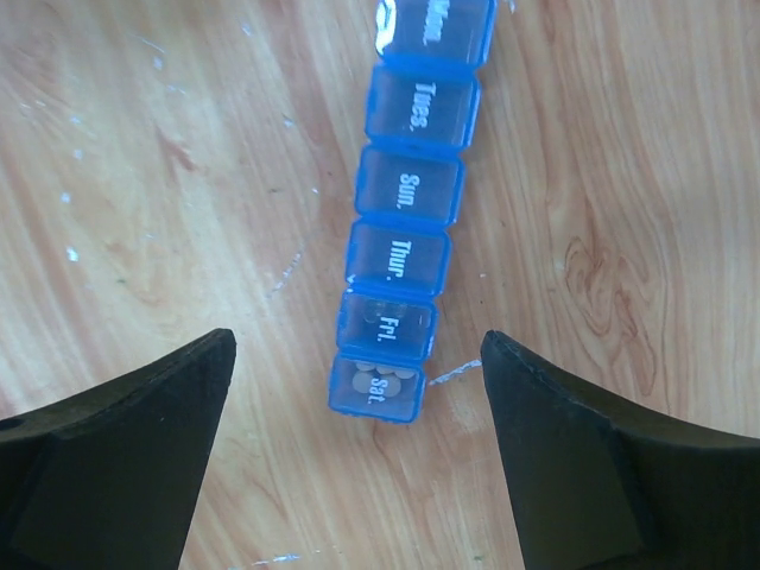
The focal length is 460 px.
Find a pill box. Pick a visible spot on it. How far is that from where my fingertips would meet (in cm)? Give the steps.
Where the fingertips would meet: at (356, 343), depth ≈ 14.9 cm
Pill box: at (412, 189), depth ≈ 17.3 cm
Forward = object depth - fingertip depth = 17.3 - 14.9 = 2.4 cm
Right of the fingertips ≈ 2.0 cm
Down from the fingertips ≈ -5.4 cm
Distance = √(forward² + right² + down²) = √(2.4² + 2.0² + (-5.4)²) = 6.2 cm
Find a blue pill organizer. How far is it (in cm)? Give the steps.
Pixel: (431, 42)
Edges: (356, 197), (458, 213)
Apparent size = √((458 - 356)² + (213 - 197)²) = 103 px
Actual size ≈ 3.9 cm
Depth = focal length · actual size / apparent size = 460 · 3.9 / 103 = 17.4 cm
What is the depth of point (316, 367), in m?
0.219
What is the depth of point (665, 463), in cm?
5.6
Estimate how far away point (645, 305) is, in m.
0.200
